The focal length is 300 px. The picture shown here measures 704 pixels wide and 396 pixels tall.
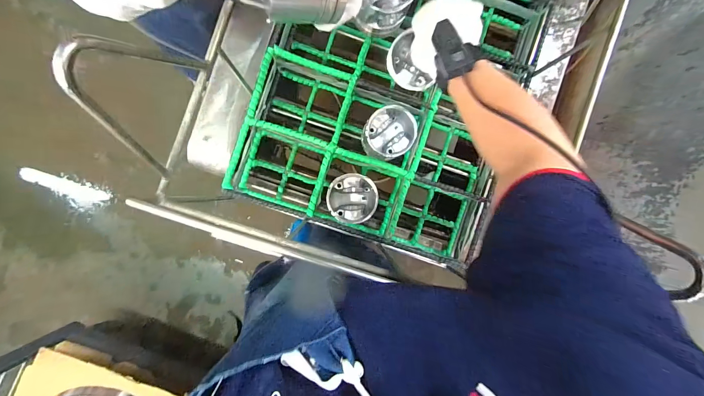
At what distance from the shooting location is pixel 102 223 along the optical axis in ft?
4.17

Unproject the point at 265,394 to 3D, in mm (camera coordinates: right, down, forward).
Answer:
(-64, 147, 222)

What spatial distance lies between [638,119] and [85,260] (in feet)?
6.95

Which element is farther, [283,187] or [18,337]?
[18,337]

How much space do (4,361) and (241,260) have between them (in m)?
0.75

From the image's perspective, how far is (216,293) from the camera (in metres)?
1.30

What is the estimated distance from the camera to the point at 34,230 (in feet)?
4.08

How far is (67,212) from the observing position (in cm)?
125.7

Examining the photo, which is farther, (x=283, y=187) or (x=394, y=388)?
(x=283, y=187)

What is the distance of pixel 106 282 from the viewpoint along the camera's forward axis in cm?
124.6

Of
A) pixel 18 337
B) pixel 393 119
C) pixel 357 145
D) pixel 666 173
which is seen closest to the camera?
pixel 393 119

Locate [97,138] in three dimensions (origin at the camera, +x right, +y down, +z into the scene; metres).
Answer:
(-1.073, -0.251, 1.253)

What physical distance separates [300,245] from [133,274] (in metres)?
1.27

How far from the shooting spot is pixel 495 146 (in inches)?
13.57

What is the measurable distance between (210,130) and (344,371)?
0.53 metres

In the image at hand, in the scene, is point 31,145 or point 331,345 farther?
point 31,145

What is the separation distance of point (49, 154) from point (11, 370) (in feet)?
2.74

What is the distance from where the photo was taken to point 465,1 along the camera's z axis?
0.44m

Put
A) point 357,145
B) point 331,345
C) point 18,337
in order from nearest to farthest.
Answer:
1. point 331,345
2. point 357,145
3. point 18,337

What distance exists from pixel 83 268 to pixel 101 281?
0.300 ft

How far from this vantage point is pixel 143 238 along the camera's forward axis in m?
1.29

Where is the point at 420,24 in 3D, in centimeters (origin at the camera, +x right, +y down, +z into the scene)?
(10.4, -26.6, 45.4)

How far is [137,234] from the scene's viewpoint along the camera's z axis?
128.8cm
